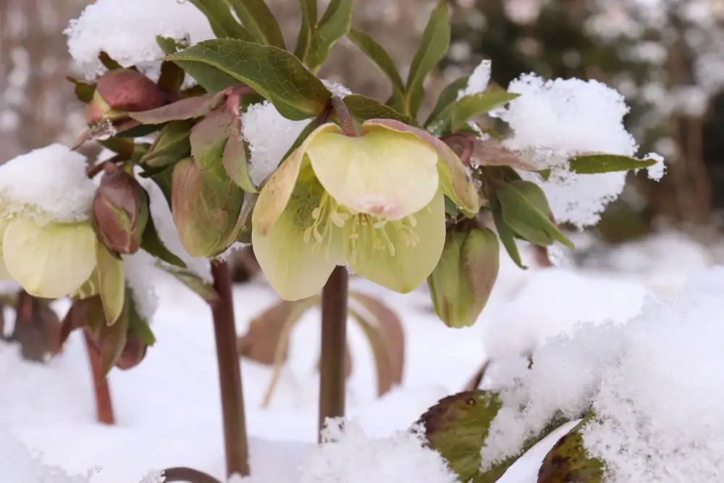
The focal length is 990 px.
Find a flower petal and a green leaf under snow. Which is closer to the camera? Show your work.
Flower petal: pixel (376, 171), depth ~ 25.3 cm
Green leaf under snow: pixel (263, 73), depth ~ 28.0 cm
Comparison: 25.3 < 28.0
Closer: flower petal
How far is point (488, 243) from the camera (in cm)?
30.5
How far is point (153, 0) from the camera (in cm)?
33.8
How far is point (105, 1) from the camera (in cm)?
34.3
